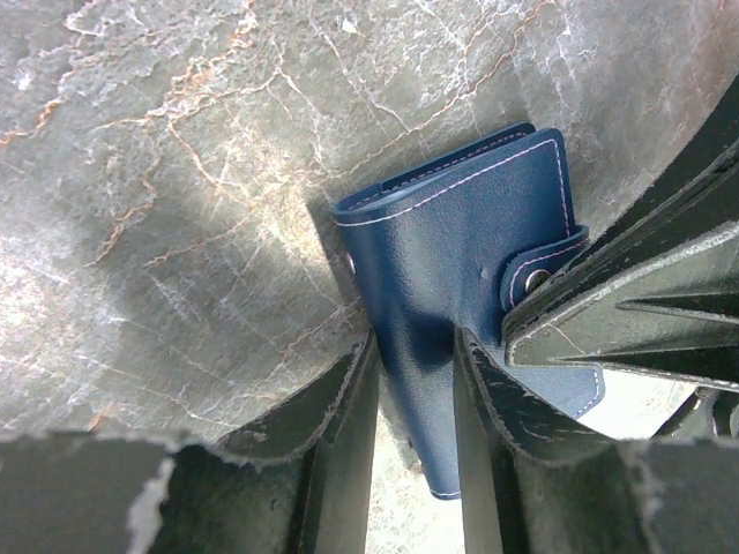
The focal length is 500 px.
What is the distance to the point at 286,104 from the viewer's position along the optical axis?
0.422 ft

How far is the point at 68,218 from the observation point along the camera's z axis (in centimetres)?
11.5

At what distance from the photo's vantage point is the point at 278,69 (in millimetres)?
126

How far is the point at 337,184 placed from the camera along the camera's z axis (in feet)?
0.454

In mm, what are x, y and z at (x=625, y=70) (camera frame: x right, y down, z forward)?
(95, -76, 175)

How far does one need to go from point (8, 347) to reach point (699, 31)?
0.251 meters

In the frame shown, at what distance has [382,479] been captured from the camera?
0.168m

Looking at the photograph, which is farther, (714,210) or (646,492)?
(714,210)

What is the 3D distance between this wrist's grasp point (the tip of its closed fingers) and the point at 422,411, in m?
0.022

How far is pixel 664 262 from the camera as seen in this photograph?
4.85 inches

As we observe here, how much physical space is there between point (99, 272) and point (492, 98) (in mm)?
119

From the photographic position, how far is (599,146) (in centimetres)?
17.7

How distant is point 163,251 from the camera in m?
0.124

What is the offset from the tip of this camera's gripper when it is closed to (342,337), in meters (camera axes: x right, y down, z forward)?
(-0.021, -0.001, 0.001)

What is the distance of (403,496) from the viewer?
0.568 ft

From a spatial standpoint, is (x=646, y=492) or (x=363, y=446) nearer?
(x=646, y=492)

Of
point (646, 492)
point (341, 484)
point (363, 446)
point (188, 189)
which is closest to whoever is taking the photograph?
point (646, 492)

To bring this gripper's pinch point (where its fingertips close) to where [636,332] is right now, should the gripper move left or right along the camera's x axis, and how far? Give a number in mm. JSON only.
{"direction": "right", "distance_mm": 67}

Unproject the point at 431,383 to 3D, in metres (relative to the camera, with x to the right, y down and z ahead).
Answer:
(0.019, 0.032, 0.149)

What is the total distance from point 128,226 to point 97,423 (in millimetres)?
48

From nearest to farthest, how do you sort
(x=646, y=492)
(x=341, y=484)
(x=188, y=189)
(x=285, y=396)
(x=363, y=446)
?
(x=646, y=492) → (x=341, y=484) → (x=363, y=446) → (x=188, y=189) → (x=285, y=396)

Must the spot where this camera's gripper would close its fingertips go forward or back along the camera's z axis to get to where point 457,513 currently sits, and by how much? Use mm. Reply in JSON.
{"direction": "forward", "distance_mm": 38}

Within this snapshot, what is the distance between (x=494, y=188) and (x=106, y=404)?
4.48 inches

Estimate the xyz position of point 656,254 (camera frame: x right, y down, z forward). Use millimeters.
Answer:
(75, -6, 124)

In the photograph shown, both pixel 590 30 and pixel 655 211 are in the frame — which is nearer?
pixel 655 211

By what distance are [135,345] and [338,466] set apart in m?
0.075
